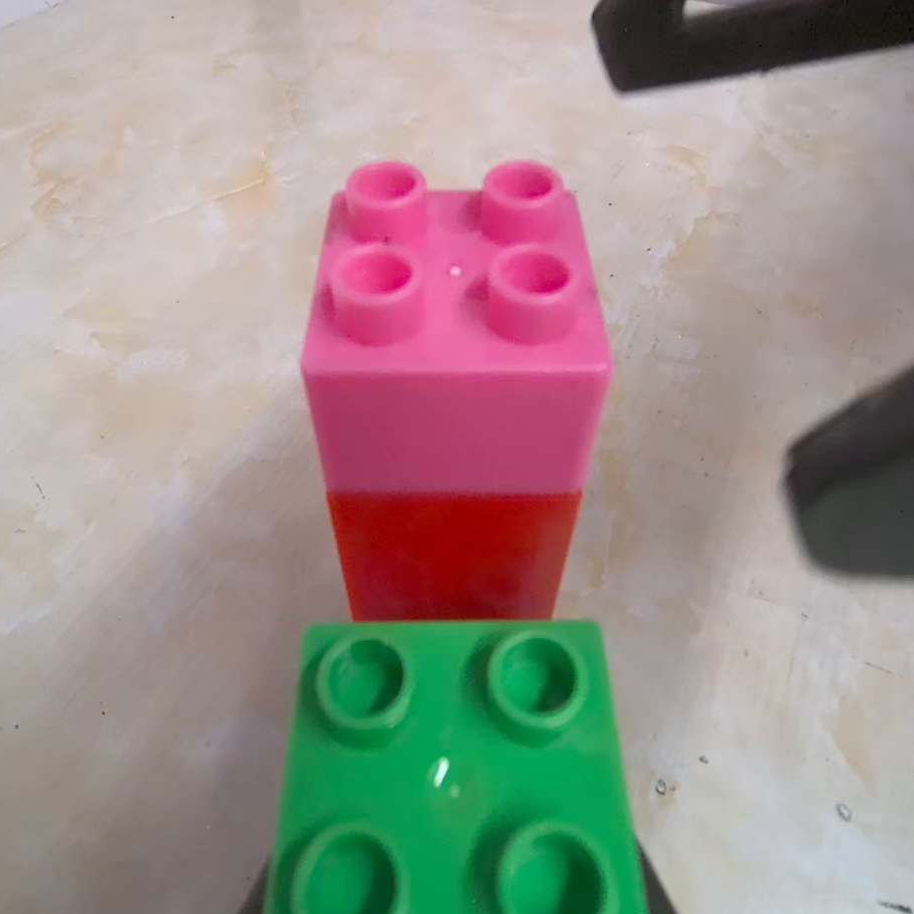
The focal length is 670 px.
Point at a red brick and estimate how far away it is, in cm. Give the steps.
Position in the image: (446, 552)
Opposite edges: (340, 557), (566, 556)
Size in the image = sqrt((566 - 340)^2 + (557 - 556)^2) = 226 px
Real size: about 3.0 cm
Depth = focal length * real size / size in the image = 670 * 3.0 / 226 = 8.9 cm
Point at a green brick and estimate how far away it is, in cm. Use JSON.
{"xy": [456, 821], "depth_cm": 5.9}
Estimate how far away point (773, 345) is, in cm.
24.7
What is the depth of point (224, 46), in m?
0.420
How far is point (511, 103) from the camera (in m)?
0.371
